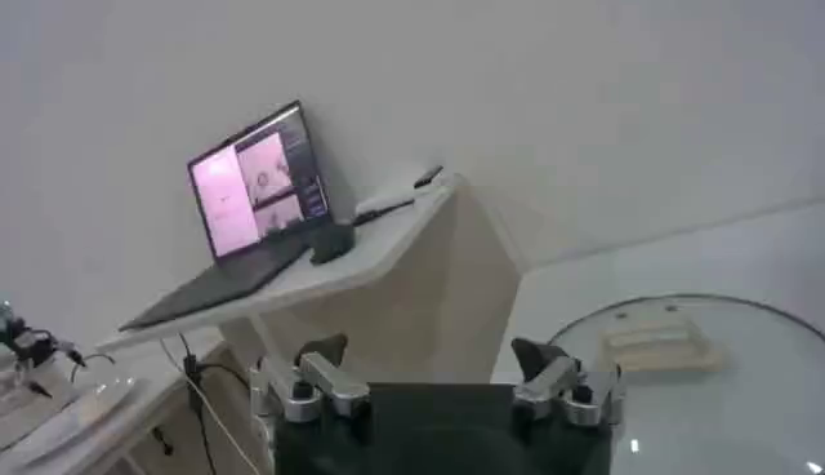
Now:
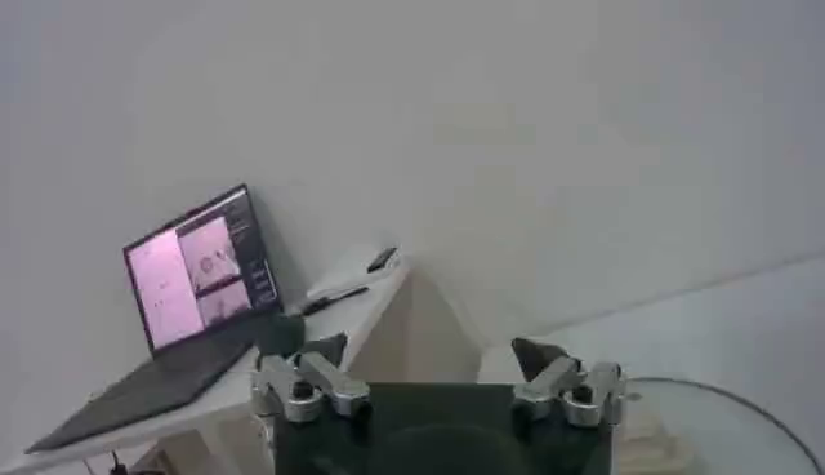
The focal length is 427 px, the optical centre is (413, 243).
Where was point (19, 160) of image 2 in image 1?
[94, 78]
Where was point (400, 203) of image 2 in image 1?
[449, 120]
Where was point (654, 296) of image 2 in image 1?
[706, 222]
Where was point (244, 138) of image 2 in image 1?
[297, 53]
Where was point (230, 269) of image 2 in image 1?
[284, 183]
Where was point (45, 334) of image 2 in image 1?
[124, 242]
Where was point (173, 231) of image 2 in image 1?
[232, 147]
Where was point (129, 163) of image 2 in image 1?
[190, 79]
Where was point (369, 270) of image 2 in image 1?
[416, 186]
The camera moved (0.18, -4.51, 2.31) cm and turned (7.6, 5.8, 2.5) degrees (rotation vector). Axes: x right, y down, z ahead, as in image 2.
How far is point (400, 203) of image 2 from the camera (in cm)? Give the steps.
In image 1: (449, 120)
Lens distortion: small
Without the rotation = (449, 120) rotated by (-7.6, -5.8, -2.5) degrees = (401, 179)
Parallax in y = 179 − 203 = -24 px
Pixels from centre = 179 − 243 = -64 px
Depth = (focal length × move down − pixels from centre × move ahead) / parallax = (427 × (-4.51) − (-64) × 2.31) / (-24) = (-1925.77 − (-147.84)) / (-24) = -1777.93 / (-24) = 74.1 cm
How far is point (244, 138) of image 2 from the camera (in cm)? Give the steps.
In image 1: (297, 53)
Lens distortion: small
Without the rotation = (297, 53) rotated by (-7.6, -5.8, -2.5) degrees = (249, 118)
Parallax in y = 118 − 138 = -20 px
Pixels from centre = 118 − 243 = -125 px
Depth = (focal length × move down − pixels from centre × move ahead) / parallax = (427 × (-4.51) − (-125) × 2.31) / (-20) = (-1925.77 − (-288.75)) / (-20) = -1637.02 / (-20) = 81.9 cm
